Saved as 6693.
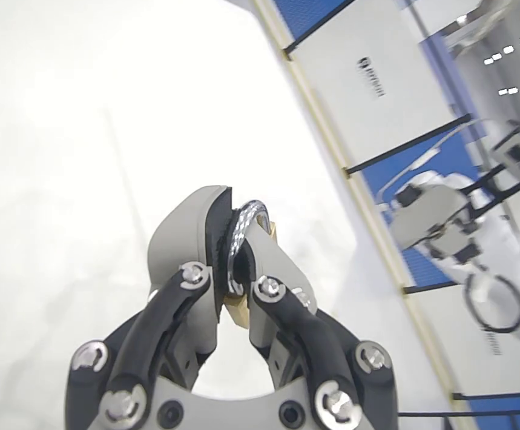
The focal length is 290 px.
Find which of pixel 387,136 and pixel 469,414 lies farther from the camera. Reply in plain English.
Pixel 387,136 is farther.
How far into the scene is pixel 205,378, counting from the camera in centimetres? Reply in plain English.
That's 25.3 cm.
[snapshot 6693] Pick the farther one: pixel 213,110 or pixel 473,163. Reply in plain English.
My answer is pixel 473,163.
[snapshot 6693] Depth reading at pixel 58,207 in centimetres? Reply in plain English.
19.2 cm, roughly.
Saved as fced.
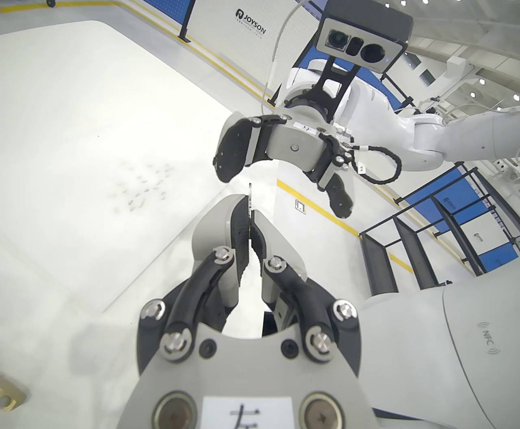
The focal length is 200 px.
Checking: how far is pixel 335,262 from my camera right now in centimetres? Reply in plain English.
Looks like 171.1 cm.
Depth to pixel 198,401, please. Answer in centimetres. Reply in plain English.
4.8 cm or so.
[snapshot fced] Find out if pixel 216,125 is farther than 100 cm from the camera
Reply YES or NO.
NO
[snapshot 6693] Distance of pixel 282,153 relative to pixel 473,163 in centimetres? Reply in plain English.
Straight line: 297.8 cm.
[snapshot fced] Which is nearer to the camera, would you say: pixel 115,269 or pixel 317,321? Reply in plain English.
Looks like pixel 317,321.
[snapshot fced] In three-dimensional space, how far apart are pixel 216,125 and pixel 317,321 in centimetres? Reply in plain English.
Around 49.3 cm.
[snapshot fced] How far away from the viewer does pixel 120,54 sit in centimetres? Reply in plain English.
Looks like 40.2 cm.
